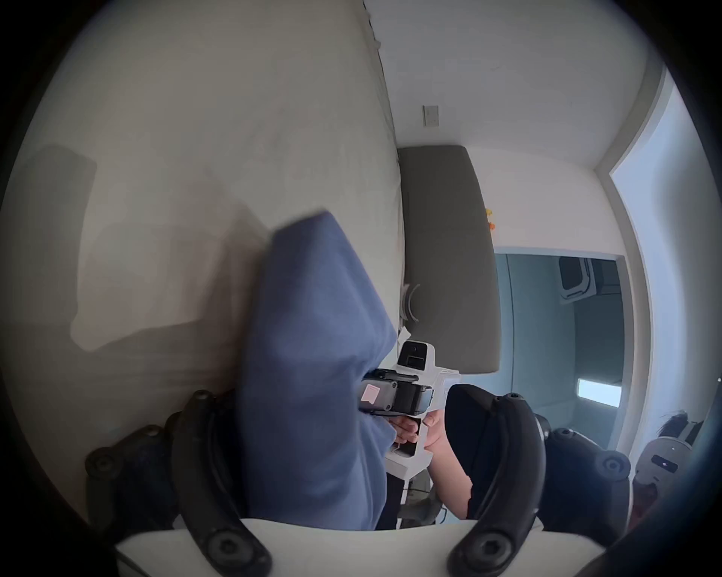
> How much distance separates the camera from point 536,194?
102.4 centimetres
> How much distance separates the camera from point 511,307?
390.7 centimetres
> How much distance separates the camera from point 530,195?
103.5 centimetres
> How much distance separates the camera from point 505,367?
362.4 centimetres
